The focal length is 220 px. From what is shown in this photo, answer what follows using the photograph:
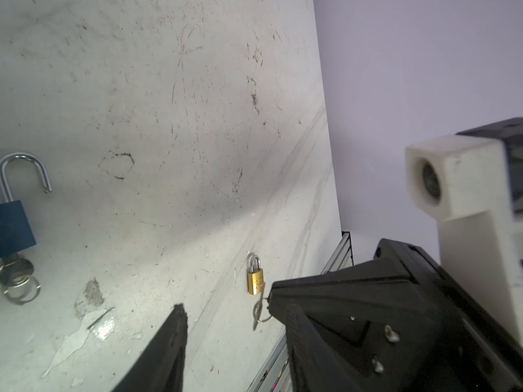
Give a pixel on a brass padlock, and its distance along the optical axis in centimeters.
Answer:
(254, 280), 27.4 centimeters

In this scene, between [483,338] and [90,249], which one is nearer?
[483,338]

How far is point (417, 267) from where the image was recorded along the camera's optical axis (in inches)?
5.66

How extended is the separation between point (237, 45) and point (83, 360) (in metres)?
0.34

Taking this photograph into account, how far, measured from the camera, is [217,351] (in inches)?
8.96

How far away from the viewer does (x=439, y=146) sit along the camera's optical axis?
0.11 m

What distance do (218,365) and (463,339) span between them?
0.681ft

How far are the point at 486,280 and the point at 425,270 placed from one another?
1.25 inches

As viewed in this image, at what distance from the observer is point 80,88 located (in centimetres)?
13.6

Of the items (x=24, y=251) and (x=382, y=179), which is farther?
(x=382, y=179)

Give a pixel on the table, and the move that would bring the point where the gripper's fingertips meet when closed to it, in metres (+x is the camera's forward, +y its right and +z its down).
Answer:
[170, 136], offset (0.099, -0.074, -0.101)

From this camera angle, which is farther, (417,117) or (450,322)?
(417,117)

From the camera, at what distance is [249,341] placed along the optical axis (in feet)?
0.89

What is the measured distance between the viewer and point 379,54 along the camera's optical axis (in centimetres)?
57.5

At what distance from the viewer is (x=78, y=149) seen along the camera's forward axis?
0.439ft

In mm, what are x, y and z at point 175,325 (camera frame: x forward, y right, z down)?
(77, -31, 43)

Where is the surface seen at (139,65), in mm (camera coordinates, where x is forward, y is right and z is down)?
(172, -102, -101)

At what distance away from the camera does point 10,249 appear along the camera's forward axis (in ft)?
0.33

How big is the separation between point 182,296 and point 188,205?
78 mm
